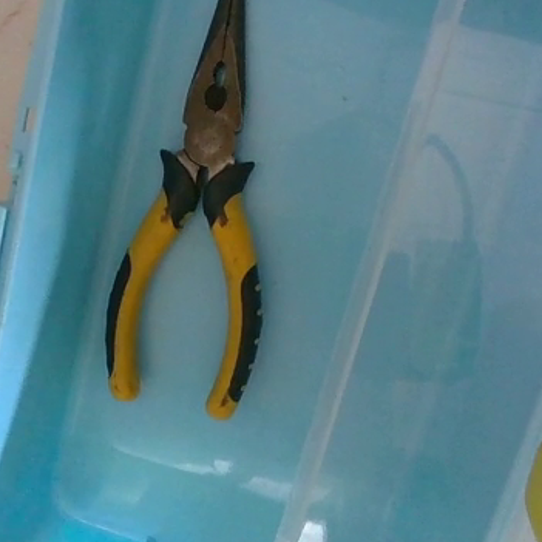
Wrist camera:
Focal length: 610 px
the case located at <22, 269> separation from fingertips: 4.2 inches
